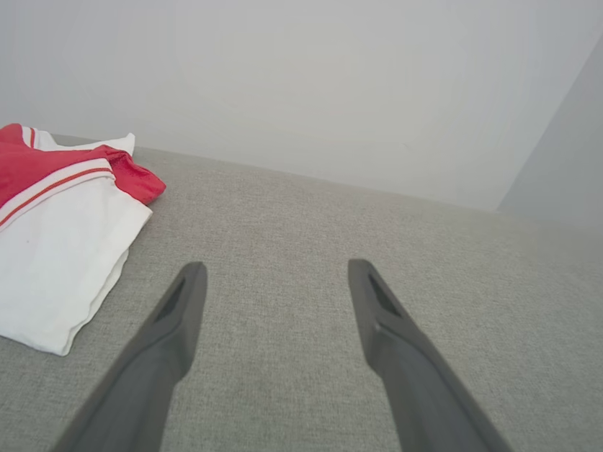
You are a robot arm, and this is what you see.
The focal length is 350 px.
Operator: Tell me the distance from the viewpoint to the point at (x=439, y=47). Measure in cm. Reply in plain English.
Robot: The point at (x=439, y=47) lies at roughly 58.6 cm from the camera.
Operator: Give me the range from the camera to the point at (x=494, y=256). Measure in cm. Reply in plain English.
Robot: Measured from the camera, the point at (x=494, y=256) is 38.6 cm away.
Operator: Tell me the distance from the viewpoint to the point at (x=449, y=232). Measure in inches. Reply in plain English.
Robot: Looking through the camera, the point at (x=449, y=232) is about 16.0 in away.
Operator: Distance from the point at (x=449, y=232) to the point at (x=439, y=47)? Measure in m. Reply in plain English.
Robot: The point at (x=439, y=47) and the point at (x=449, y=232) are 0.359 m apart.
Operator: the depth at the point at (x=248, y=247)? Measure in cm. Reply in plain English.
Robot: From the lens, the point at (x=248, y=247) is about 30.1 cm away.
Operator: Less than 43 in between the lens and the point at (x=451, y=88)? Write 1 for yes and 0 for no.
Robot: 1
